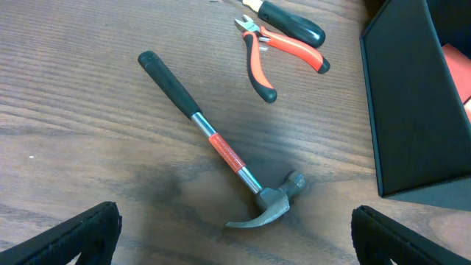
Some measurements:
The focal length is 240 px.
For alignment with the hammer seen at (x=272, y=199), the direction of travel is right.
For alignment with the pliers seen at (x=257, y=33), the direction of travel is right.
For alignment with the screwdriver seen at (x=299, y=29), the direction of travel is right.
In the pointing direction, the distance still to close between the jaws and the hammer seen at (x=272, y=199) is 5.7 centimetres.
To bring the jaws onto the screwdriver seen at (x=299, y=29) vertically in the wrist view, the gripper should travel 6.1 centimetres up.
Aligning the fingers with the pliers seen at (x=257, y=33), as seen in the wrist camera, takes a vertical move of 5.6 centimetres up.
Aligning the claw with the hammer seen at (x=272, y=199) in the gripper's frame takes 2.5 centimetres right and 4.2 centimetres down.
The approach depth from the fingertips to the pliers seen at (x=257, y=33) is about 19.2 centimetres.
